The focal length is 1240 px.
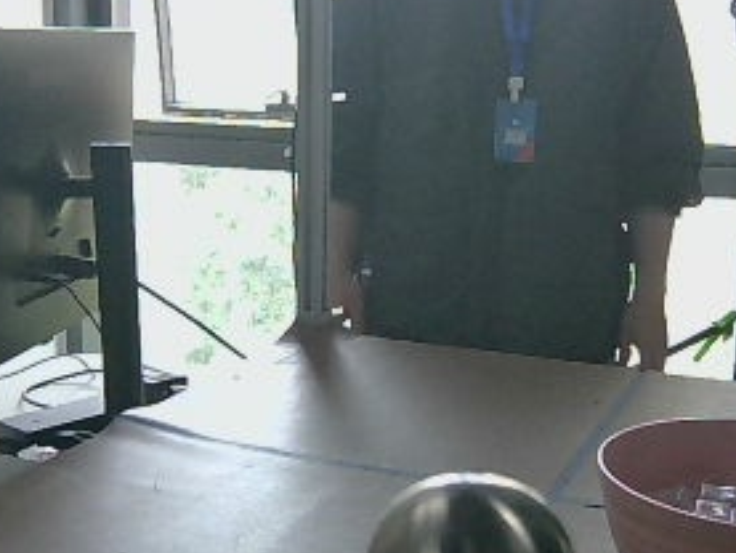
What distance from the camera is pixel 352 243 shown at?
1758 mm

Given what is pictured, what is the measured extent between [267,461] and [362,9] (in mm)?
888

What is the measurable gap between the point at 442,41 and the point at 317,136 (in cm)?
30.3

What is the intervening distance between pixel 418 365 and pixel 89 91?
45.7cm

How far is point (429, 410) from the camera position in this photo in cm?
116.6

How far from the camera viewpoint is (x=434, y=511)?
0.122 metres

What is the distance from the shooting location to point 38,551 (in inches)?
33.23

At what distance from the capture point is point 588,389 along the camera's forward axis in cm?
124.2

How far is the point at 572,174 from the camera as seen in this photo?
1686 mm

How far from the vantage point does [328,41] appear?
1.456m

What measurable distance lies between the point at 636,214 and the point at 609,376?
0.528 meters

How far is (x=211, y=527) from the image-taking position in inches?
34.78

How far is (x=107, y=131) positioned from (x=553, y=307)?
0.668 m

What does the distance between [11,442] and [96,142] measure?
1.100 feet

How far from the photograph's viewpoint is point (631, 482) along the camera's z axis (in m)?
0.810

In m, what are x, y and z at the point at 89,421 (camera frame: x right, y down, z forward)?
(-0.303, 0.157, 1.343)

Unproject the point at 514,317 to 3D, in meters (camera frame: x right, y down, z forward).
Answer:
(0.204, 0.058, 1.716)

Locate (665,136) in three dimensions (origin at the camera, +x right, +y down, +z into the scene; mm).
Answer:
(417, -196, 1732)
